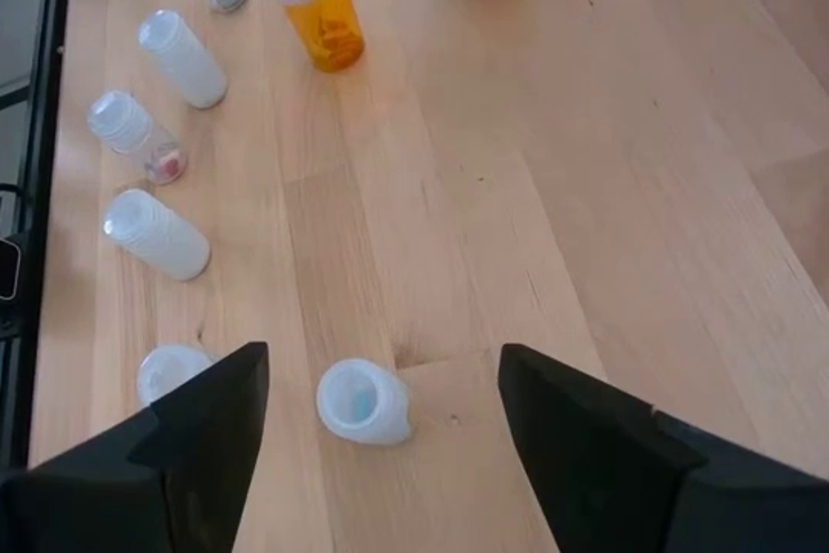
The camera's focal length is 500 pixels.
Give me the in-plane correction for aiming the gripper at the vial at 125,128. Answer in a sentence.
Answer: To point right at the vial at 125,128, I need to shift 0.143 m left and 0.034 m up.
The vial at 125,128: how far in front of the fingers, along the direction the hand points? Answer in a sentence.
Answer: To be level with the vial at 125,128, the gripper must still advance 0.216 m.
